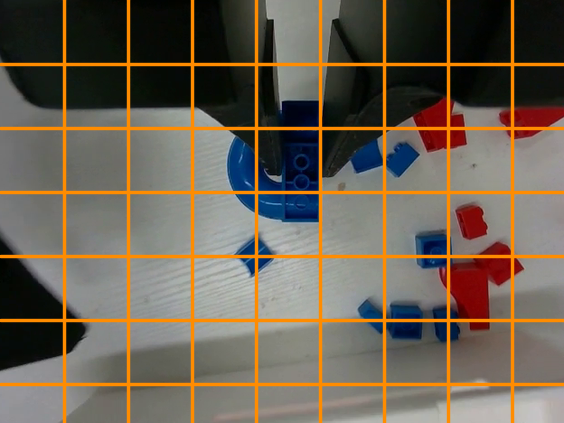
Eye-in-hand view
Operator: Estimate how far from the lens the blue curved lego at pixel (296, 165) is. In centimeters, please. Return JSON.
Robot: {"value_cm": 14.2}
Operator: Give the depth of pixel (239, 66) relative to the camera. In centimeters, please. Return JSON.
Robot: {"value_cm": 3.8}
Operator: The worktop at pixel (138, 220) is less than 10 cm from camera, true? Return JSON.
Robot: {"value": false}
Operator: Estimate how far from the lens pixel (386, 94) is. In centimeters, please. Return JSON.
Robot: {"value_cm": 6.6}
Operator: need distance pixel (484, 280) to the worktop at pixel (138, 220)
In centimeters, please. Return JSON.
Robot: {"value_cm": 18.8}
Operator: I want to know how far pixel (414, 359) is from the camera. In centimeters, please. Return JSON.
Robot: {"value_cm": 18.0}
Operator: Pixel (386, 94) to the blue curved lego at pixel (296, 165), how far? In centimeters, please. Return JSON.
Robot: {"value_cm": 7.8}
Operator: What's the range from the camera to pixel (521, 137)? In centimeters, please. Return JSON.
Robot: {"value_cm": 18.2}
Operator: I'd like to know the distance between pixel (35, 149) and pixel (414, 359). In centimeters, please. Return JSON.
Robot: {"value_cm": 23.8}
